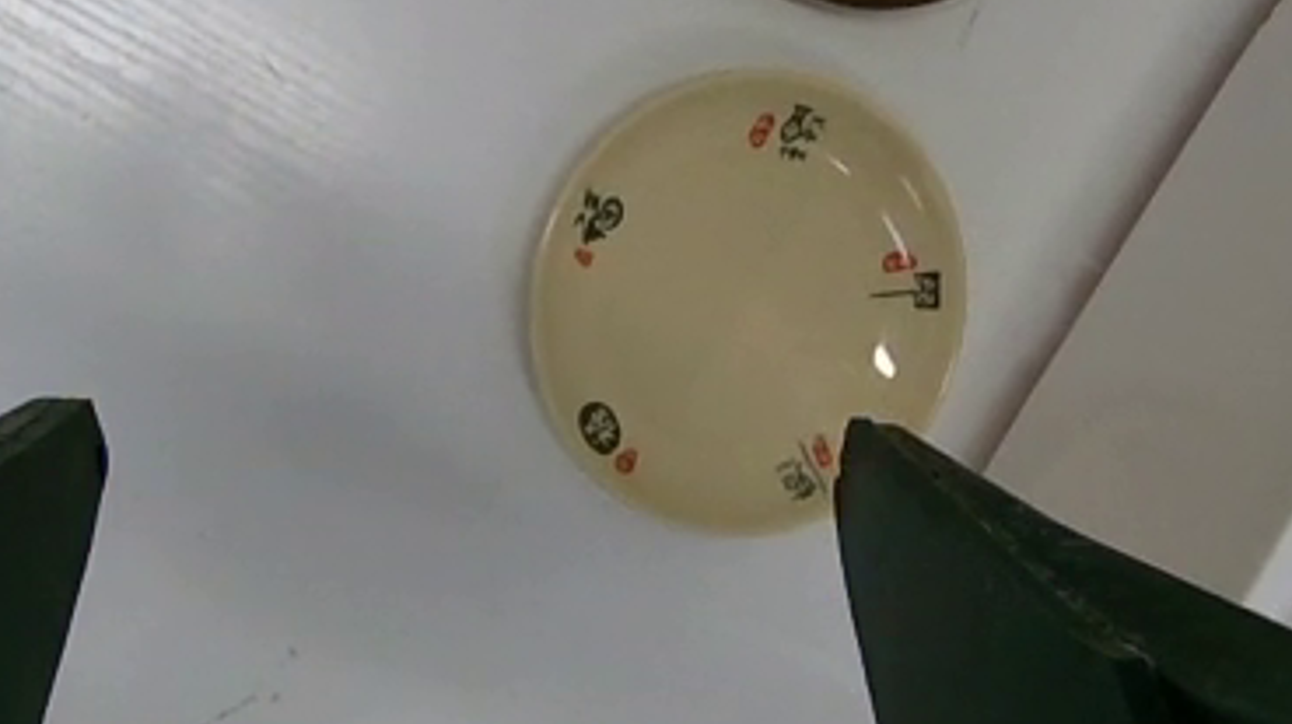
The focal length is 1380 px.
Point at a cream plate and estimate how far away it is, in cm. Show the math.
Position in the image: (751, 264)
Endpoints: (569, 446), (918, 148)
Span in pixels = sqrt((918 - 569)^2 + (446 - 148)^2) = 459 px
Real span ≈ 15.1 cm
Distance = focal length * real span / span in pixels = 1380 * 15.1 / 459 = 45.4 cm
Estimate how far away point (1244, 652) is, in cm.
8.3
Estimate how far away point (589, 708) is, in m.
0.462
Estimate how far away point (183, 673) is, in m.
0.428
